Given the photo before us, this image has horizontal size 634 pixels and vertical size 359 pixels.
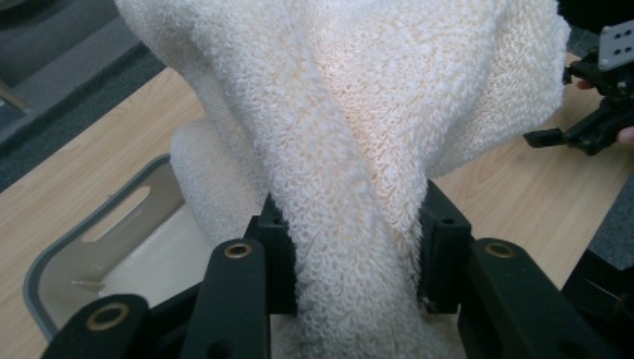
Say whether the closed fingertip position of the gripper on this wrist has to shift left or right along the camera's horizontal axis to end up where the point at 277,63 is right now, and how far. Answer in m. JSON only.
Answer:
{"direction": "left", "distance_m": 0.020}

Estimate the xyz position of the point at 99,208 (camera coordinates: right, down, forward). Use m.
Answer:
(-0.213, 0.028, 0.315)

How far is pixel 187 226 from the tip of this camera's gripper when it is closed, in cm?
33.6

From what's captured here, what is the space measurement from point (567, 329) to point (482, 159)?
0.412 m

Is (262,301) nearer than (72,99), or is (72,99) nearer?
(262,301)

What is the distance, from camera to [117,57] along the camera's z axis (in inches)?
51.91

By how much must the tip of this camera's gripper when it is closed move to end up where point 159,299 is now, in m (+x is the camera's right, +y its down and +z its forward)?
(-0.189, 0.129, 0.252)

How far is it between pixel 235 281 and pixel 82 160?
499 mm

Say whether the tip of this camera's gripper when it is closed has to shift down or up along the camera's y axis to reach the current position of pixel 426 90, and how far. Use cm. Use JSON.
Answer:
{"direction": "up", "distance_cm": 3.2}

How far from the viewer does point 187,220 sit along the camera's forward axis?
1.321 ft

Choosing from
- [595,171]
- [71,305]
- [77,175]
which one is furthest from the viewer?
[77,175]

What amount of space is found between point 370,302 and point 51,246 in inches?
14.11

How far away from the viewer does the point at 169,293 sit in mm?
369

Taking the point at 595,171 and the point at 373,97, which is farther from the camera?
the point at 595,171

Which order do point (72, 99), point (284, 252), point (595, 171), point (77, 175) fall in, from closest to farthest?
point (284, 252)
point (595, 171)
point (77, 175)
point (72, 99)

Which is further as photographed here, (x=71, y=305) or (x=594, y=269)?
(x=594, y=269)

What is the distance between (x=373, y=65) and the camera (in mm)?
94

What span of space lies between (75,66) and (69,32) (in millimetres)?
212

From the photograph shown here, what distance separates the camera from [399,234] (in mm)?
83

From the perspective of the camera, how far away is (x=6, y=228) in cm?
41.3

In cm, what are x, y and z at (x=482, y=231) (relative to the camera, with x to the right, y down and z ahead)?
(19.6, 6.1, 38.3)

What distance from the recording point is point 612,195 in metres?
0.390

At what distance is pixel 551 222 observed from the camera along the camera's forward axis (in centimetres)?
38.3

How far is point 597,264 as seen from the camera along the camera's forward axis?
47.1cm

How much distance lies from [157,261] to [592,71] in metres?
0.541

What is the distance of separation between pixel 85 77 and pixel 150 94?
1083 mm

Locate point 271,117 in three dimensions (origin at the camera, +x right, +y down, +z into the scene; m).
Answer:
(-0.012, -0.016, 0.083)
